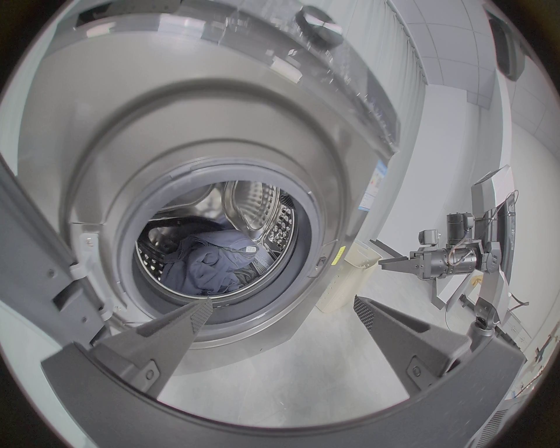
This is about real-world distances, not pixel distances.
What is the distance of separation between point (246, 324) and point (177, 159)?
336 mm

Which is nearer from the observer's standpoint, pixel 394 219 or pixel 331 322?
pixel 331 322

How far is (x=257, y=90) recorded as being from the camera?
10.6cm

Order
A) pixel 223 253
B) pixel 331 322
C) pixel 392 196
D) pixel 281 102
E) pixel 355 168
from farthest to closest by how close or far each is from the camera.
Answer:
pixel 392 196 → pixel 331 322 → pixel 223 253 → pixel 355 168 → pixel 281 102

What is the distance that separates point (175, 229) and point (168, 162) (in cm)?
38.3

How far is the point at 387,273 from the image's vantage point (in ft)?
4.588

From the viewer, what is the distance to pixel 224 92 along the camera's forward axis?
0.096 metres

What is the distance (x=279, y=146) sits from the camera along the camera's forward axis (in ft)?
0.495

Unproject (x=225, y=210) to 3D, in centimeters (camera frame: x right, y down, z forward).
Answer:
(-16.5, -4.2, 45.4)

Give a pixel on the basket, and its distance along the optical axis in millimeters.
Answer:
[350,274], 625 millimeters

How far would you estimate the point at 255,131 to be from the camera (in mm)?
131

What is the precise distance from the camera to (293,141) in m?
0.154

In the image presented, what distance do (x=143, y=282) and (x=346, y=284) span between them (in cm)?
73.9

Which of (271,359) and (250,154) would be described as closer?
(250,154)

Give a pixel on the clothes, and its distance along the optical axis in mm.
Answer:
(204, 265), 360 mm

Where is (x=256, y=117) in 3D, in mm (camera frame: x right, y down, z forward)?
(-20, -99, 122)

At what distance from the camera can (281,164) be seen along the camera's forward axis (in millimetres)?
162

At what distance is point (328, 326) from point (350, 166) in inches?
31.10

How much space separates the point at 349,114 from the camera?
0.158 m
